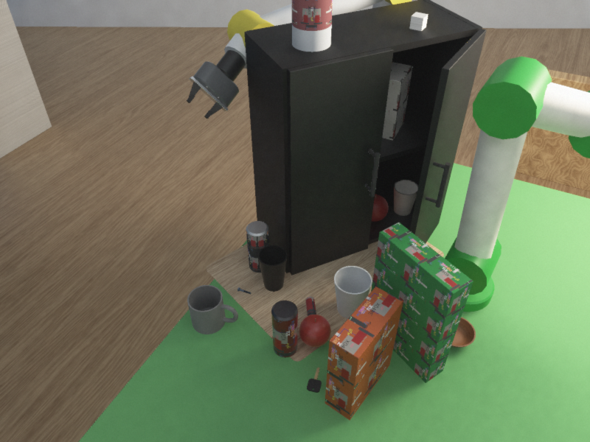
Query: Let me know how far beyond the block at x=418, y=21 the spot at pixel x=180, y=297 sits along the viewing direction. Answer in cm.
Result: 112.8 centimeters behind.
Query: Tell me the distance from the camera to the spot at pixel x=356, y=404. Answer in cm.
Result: The depth is 99.6 centimeters.
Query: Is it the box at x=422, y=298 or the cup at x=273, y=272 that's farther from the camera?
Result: The cup is deeper.
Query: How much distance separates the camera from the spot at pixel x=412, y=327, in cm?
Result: Depth: 102.3 centimeters.
